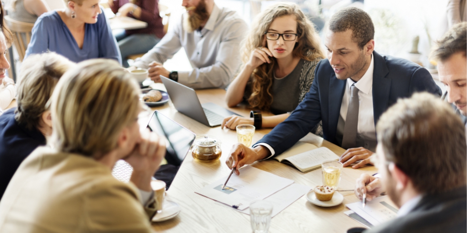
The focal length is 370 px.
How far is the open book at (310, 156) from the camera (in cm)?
162.1
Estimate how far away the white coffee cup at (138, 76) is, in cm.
254.3
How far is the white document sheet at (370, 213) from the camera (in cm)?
122.2
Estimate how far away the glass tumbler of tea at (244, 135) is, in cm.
176.0
